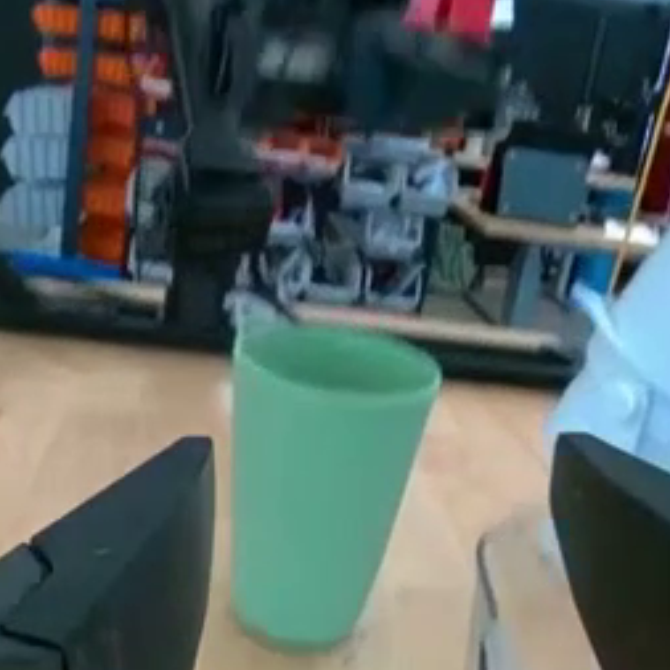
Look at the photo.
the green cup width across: 2.7 inches
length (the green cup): 5.4 inches
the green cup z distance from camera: 12.7 inches
